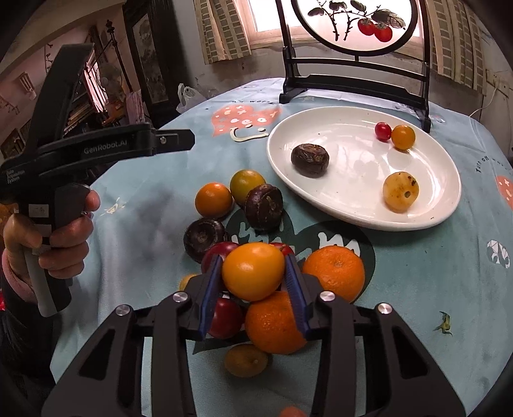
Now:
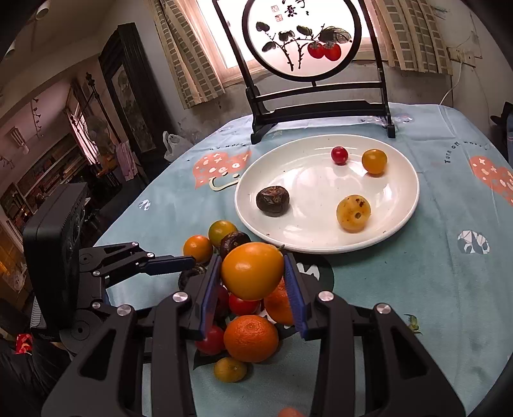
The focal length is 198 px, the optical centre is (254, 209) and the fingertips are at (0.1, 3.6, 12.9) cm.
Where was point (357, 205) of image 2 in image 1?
[409, 182]
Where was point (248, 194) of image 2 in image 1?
[279, 148]
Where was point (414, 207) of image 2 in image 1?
[457, 202]
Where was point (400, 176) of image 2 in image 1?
[443, 170]
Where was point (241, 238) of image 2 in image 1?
[274, 193]
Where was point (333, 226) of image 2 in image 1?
[376, 201]
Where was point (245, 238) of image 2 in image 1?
[277, 195]
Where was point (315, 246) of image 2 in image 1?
[357, 216]
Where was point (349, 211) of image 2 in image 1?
[400, 186]
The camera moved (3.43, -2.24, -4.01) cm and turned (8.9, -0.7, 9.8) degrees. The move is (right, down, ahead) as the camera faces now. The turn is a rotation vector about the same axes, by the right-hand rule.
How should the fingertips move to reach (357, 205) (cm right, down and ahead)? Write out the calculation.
Same point in image 1: (409, 182)
Lens distortion: too large to triangulate
Depth: about 17.9 cm
Right of the camera: about 10.4 cm
Down from the camera: about -0.4 cm
Offset = (right, down, depth) - fingertips = (10.4, -0.4, 17.9) - (0.1, 3.6, 12.9) = (10.3, -4.0, 5.0) cm
Would the fingertips close on that exact spot? no
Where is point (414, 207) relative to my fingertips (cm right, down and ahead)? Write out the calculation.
Same point in image 1: (457, 202)
Lens distortion: too large to triangulate
Depth: about 15.2 cm
Right of the camera: about 16.4 cm
Down from the camera: about -0.2 cm
Offset = (right, down, depth) - fingertips = (16.4, -0.2, 15.2) - (0.1, 3.6, 12.9) = (16.3, -3.8, 2.3) cm
Would the fingertips close on that exact spot? no
